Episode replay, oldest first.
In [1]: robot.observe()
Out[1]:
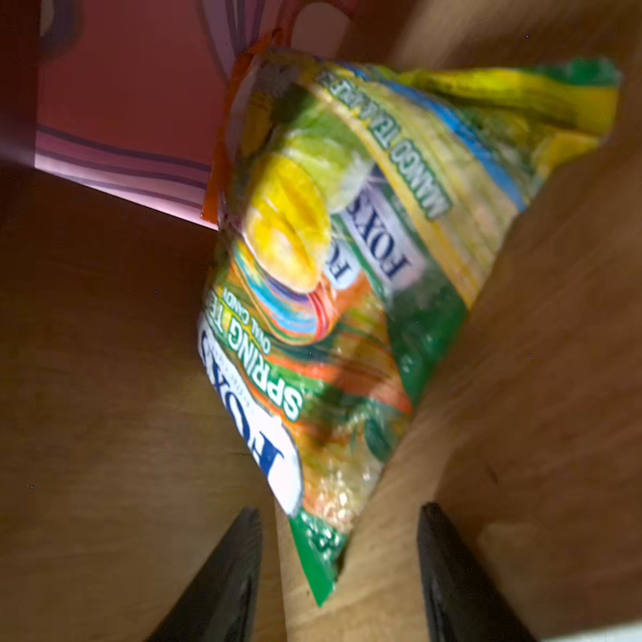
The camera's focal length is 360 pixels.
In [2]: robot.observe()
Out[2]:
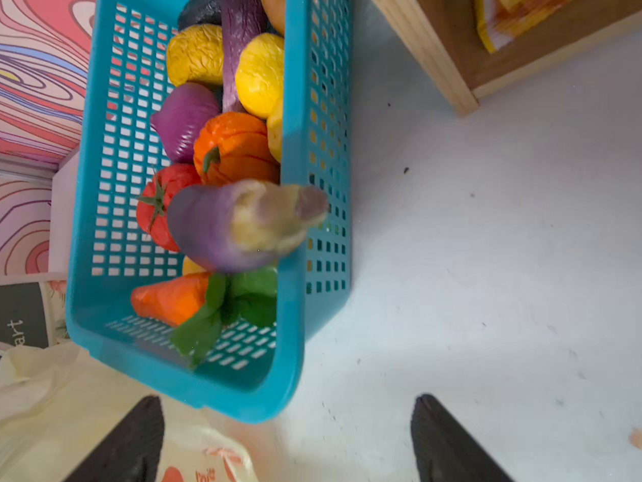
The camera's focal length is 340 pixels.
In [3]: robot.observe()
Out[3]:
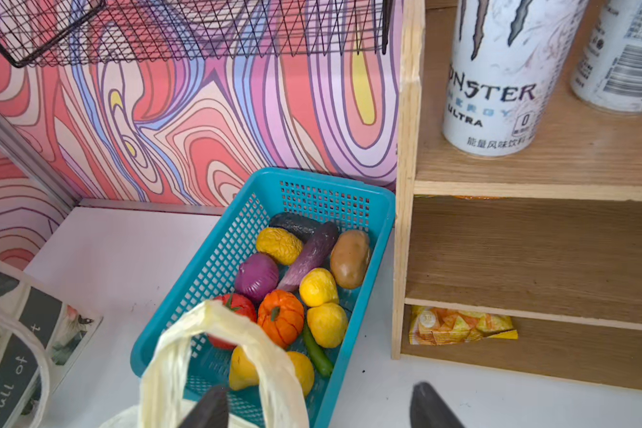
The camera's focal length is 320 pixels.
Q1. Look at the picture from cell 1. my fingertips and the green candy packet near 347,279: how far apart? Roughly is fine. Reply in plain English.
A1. The Euclidean distance from the gripper fingertips to the green candy packet near 347,279 is 0.06 m.

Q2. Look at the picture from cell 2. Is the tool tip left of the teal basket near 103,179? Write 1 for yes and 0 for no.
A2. 0

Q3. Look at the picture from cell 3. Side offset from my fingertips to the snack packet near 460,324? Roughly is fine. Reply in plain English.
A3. The lateral shift required before the jaws line up with the snack packet near 460,324 is 0.19 m to the right.

